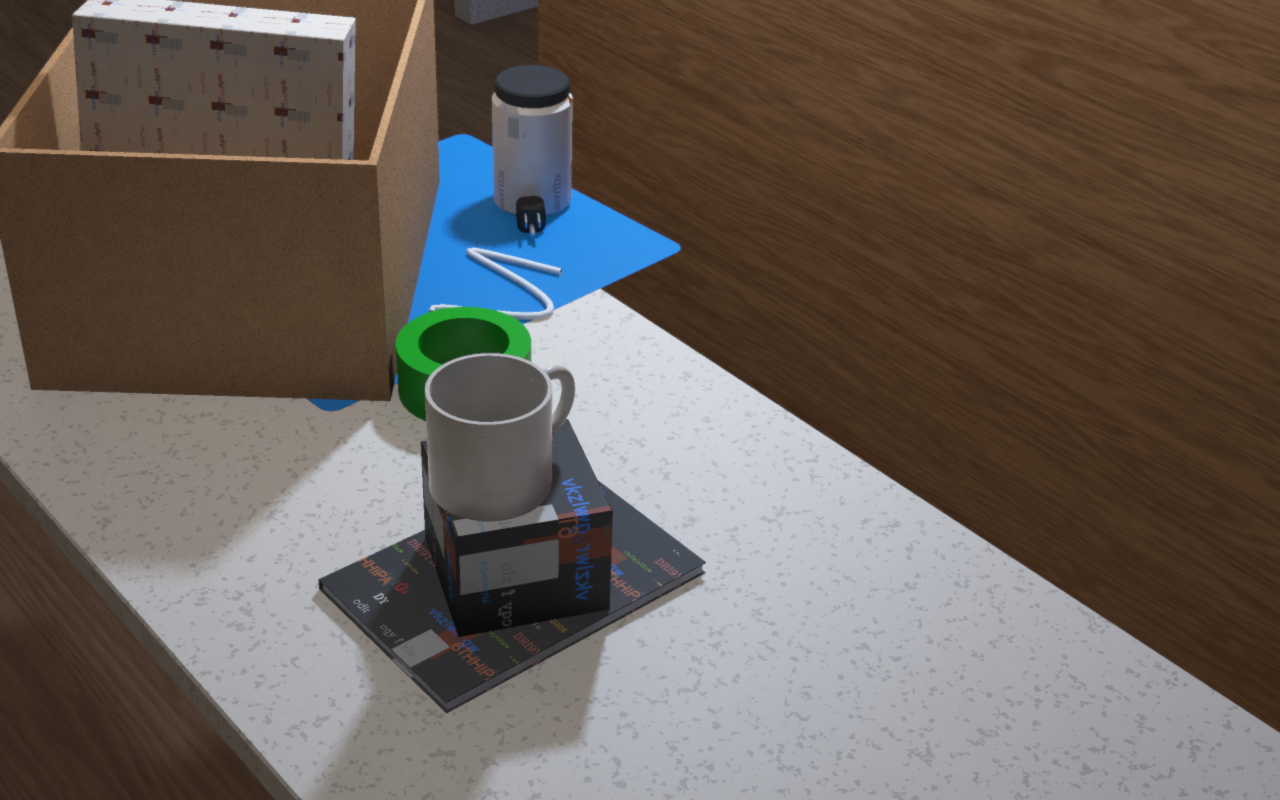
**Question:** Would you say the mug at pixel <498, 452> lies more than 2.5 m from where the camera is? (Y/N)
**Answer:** N

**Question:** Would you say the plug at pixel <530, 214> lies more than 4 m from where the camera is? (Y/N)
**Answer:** N

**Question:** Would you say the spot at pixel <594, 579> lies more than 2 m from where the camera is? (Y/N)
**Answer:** N

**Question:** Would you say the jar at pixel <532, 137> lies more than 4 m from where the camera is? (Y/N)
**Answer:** N

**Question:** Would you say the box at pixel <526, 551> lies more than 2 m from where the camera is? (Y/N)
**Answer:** N

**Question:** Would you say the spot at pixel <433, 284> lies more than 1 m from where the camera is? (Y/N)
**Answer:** Y

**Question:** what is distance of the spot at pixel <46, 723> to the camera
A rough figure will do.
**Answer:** 2.2 m

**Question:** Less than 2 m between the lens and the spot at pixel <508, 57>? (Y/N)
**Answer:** N

